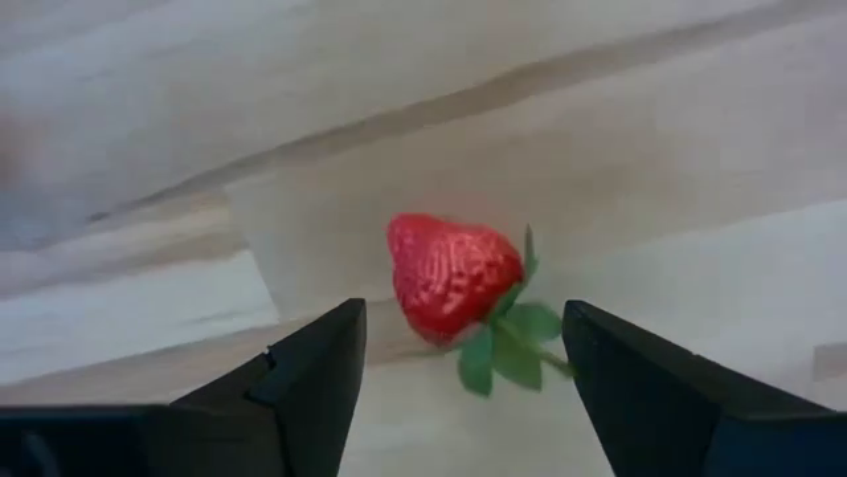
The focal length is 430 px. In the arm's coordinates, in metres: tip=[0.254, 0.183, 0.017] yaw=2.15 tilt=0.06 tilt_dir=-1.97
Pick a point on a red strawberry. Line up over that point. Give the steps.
Red strawberry: at (450, 276)
Spot straight below the gripper: (466, 313)
Error right in the picture ≈ -0.004 m
Error up in the picture ≈ 0.011 m
Picture right, in the arm's axes = (cos(yaw), sin(yaw)) = (cos(2.15), sin(2.15)) = (-0.547, 0.837)
Picture up, in the arm's axes = (-sin(yaw), cos(yaw)) = (-0.837, -0.547)
Move = error right * picture right + error up * picture up = -0.004 * (-0.547, 0.837) + 0.011 * (-0.837, -0.547) = (-0.007, -0.009) m
New position = tip + move = (0.254, 0.183) + (-0.007, -0.009) = (0.247, 0.174) m
Length of the move = sqrt((-0.007)^2 + (-0.009)^2) = 0.011 m
Lined up before moving (within 0.02 m)? 0.011 < 0.02, so yes
